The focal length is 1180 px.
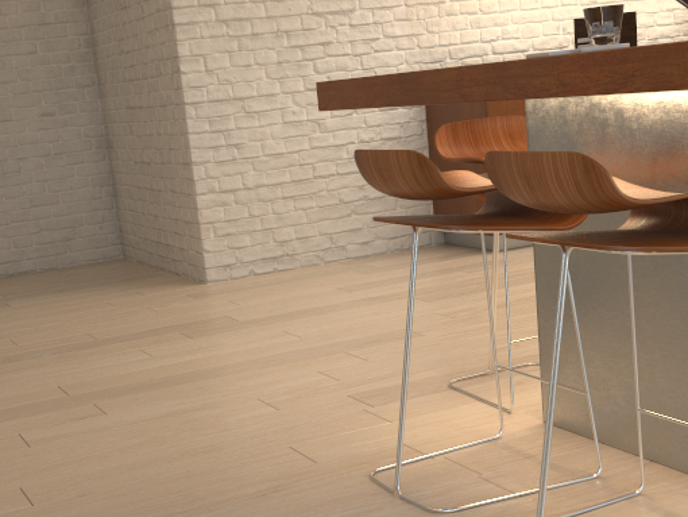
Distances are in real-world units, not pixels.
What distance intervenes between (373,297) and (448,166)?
1383mm

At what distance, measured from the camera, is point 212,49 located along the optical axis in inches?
230

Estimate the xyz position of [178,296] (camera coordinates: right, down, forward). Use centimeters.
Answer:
(-80, 18, 565)

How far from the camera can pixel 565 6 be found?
6707 millimetres

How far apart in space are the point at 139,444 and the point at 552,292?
120cm

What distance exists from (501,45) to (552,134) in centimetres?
380

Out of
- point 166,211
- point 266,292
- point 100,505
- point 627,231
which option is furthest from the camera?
point 166,211

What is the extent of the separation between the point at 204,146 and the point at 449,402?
2.88m

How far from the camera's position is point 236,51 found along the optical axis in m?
5.90

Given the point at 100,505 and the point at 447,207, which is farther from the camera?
the point at 447,207

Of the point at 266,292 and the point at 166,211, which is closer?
the point at 266,292

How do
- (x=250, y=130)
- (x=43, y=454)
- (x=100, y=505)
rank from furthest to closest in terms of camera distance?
(x=250, y=130), (x=43, y=454), (x=100, y=505)

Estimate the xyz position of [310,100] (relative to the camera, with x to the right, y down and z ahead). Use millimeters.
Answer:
(-171, -791, 6091)

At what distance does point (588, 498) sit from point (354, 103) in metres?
1.09

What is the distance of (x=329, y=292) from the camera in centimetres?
535

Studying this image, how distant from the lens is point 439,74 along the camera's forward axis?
251cm

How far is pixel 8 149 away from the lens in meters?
6.96

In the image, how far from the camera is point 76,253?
7.18m

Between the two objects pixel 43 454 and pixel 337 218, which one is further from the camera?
pixel 337 218

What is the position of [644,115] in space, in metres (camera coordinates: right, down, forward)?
(0.63, -0.30, 2.56)

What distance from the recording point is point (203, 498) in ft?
8.91

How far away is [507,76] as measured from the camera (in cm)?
228

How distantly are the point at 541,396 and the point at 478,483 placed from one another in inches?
28.6
